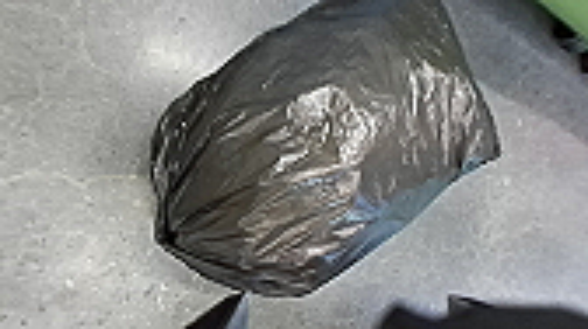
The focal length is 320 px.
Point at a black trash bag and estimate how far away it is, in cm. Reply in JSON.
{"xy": [313, 141], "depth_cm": 23.1}
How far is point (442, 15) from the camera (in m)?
0.308
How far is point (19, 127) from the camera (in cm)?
34.3
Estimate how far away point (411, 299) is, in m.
0.588
